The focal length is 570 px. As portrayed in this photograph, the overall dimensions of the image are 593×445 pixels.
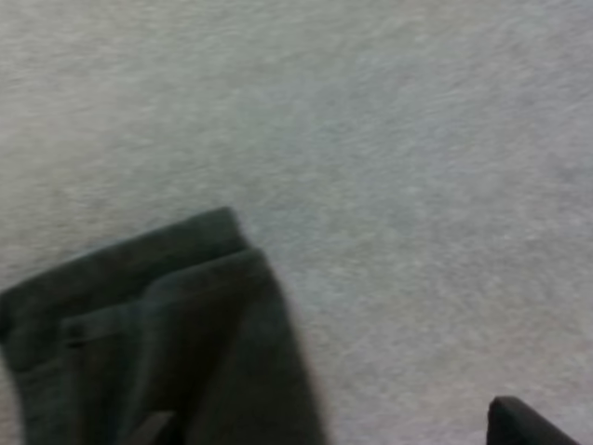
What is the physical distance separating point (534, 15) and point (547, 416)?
21.7 cm

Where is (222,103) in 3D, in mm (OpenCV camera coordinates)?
(-41, -65, 314)

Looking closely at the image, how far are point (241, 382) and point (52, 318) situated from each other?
0.330 feet

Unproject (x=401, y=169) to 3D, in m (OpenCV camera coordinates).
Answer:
(0.057, -0.028, 0.305)

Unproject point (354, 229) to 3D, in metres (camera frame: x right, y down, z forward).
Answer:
(0.031, 0.004, 0.300)

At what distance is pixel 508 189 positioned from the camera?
0.302 metres

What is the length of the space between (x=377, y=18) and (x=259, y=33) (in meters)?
0.067

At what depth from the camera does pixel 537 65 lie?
0.315m

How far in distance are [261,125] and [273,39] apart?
50 mm

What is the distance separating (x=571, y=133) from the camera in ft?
1.007

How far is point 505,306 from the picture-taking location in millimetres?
290

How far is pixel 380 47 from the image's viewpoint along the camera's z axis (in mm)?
319

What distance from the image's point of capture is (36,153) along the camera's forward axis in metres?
0.310

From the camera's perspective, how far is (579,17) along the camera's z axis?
321 mm

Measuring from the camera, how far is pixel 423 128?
0.309 meters

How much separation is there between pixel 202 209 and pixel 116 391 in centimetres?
10.0

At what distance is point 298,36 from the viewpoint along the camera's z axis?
32.0 cm

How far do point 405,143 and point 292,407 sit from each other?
150 millimetres
